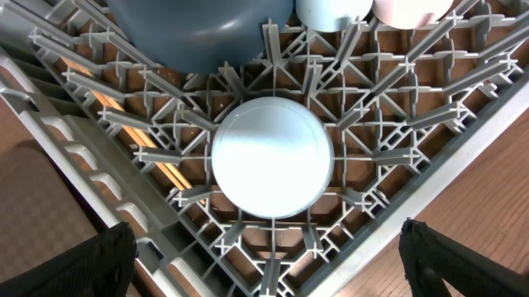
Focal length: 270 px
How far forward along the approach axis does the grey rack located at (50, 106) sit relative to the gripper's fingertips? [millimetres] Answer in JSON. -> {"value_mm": 199}
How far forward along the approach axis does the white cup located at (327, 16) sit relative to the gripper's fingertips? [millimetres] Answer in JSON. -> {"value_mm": 205}
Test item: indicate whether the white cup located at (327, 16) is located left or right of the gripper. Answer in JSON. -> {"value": "right"}
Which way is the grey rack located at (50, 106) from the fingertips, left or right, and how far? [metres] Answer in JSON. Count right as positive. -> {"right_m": -0.224}
